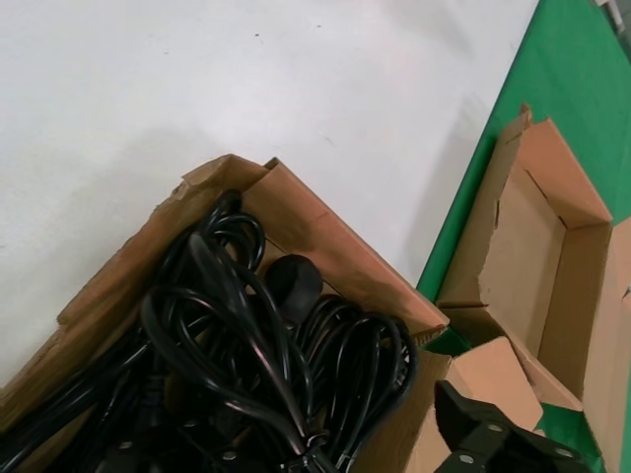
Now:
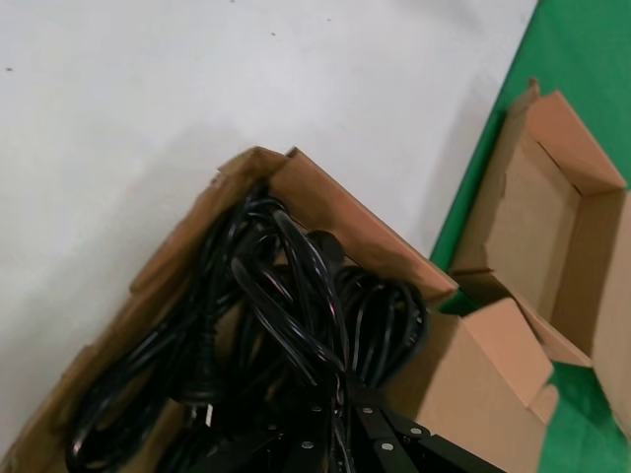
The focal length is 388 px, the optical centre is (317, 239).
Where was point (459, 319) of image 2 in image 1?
[451, 360]
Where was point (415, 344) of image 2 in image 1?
[403, 387]
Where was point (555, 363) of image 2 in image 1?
[544, 405]
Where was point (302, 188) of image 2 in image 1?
[280, 205]
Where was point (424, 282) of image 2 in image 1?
[412, 316]
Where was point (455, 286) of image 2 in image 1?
[445, 321]
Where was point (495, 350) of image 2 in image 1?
[485, 393]
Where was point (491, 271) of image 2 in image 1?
[484, 306]
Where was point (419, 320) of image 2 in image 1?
[407, 360]
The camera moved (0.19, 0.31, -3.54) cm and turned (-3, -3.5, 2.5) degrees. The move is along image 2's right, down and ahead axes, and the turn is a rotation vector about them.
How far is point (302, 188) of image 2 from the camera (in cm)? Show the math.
Same point in image 1: (280, 205)
Lens distortion: small
Corrected for the turn = (280, 205) rotated by (3, 3.5, -2.5) degrees = (302, 186)
Disparity in y = 186 - 188 = -2 px, too small to triangulate
Depth ≈ 27.5 cm
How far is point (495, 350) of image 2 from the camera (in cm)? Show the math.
Same point in image 1: (485, 393)
Lens distortion: small
Corrected for the turn = (485, 393) rotated by (3, 3.5, -2.5) degrees = (517, 366)
Disparity in x = 517 - 495 = 22 px
Pixels from centre = 517 - 317 = 200 px
Depth = (focal length × move right - pixels from centre × move ahead) / disparity = (388 × 0.19 - 200 × (-3.54)) / 22 = (73.72 - (-708)) / 22 = 781.72 / 22 = 35.5 cm
